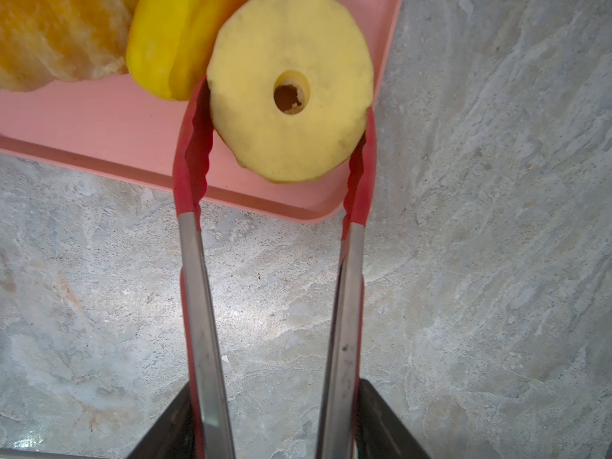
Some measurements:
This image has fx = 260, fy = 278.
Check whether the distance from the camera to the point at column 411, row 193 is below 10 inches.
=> Yes
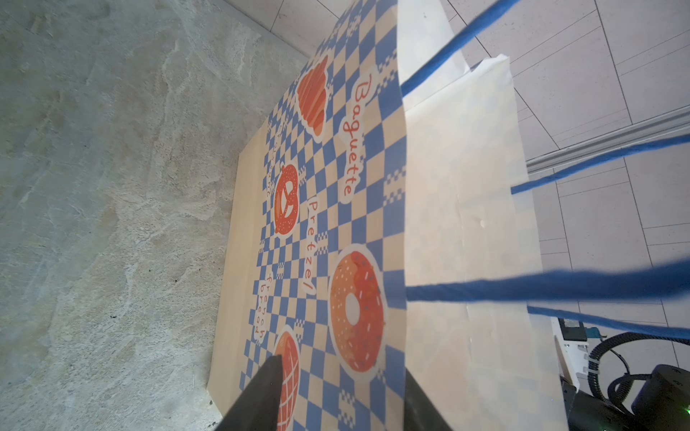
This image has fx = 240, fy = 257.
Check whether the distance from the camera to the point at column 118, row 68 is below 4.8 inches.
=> No
